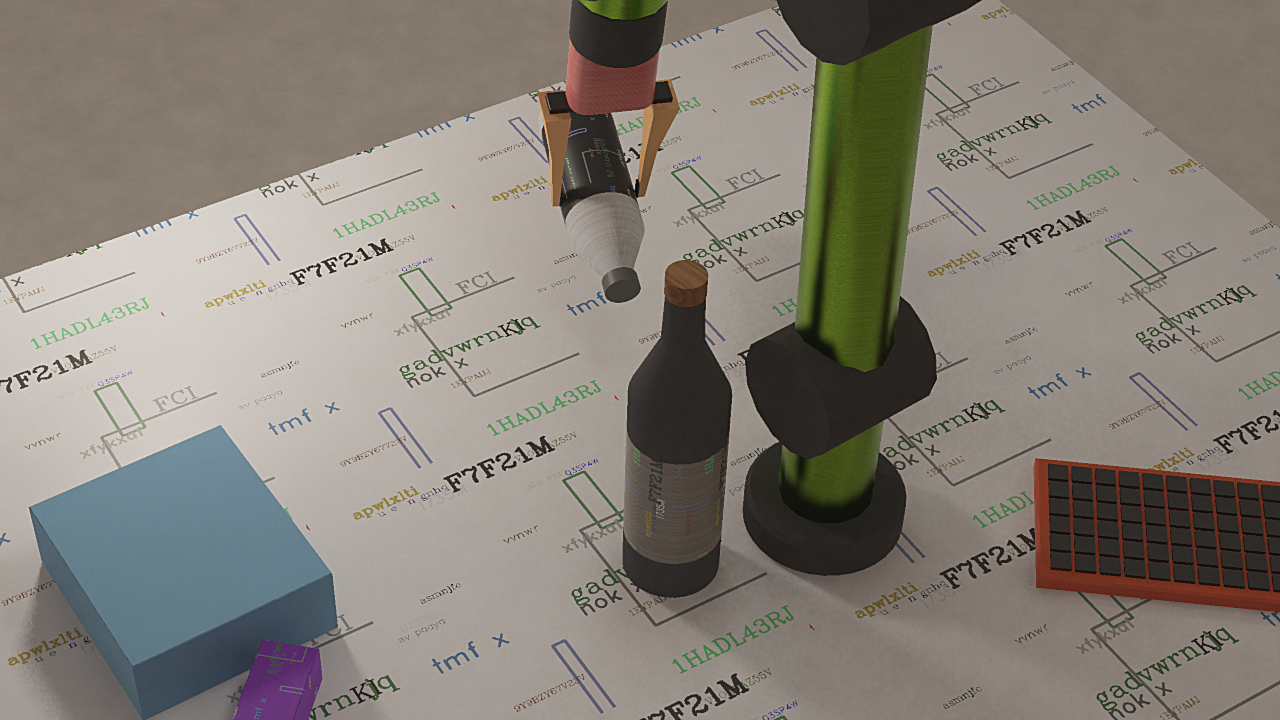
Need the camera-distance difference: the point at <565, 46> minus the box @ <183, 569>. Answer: 1.77 m
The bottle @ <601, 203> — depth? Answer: 1.85 m
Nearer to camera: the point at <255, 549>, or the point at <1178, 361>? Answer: the point at <255, 549>
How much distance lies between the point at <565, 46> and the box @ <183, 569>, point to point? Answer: 1.89 m
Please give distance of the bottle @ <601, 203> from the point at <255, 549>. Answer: 0.41 m
